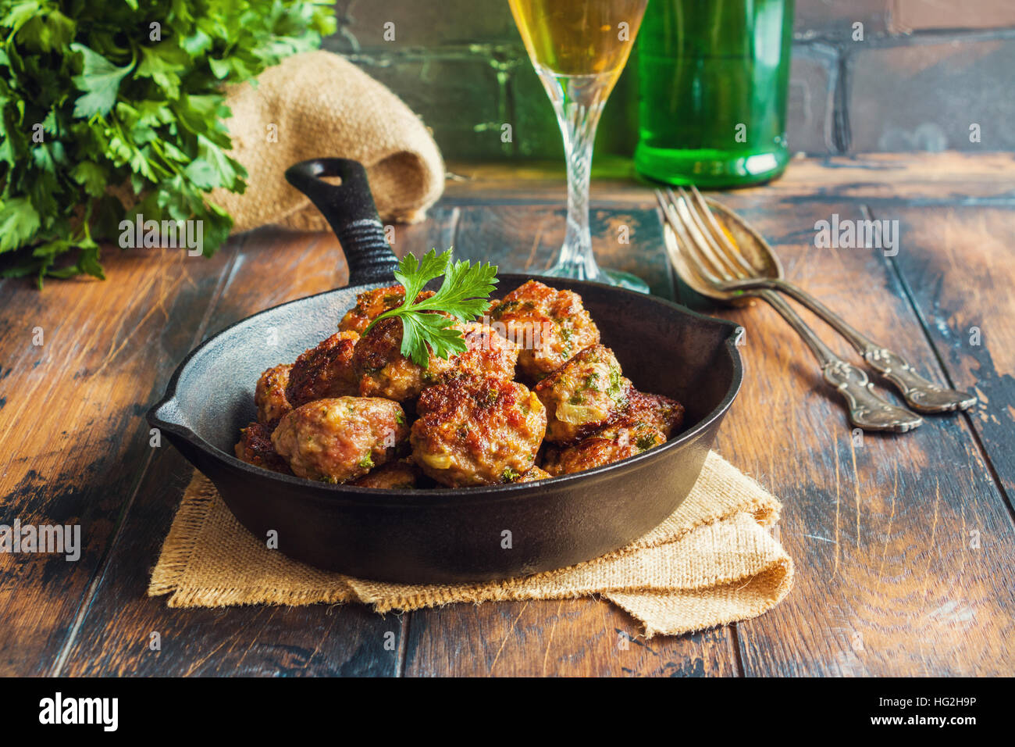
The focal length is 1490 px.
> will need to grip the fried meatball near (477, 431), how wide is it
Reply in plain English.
To fit around the fried meatball near (477, 431), the fingers should spread 4.4 cm.
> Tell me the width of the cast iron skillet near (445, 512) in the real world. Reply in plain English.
Measured across, the cast iron skillet near (445, 512) comes to 18.3 cm.
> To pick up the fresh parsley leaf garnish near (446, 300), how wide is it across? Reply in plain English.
The real-world width of the fresh parsley leaf garnish near (446, 300) is close to 4.0 cm.
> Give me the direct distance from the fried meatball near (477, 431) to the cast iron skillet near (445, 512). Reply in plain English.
The fried meatball near (477, 431) and the cast iron skillet near (445, 512) are 3.3 cm apart.
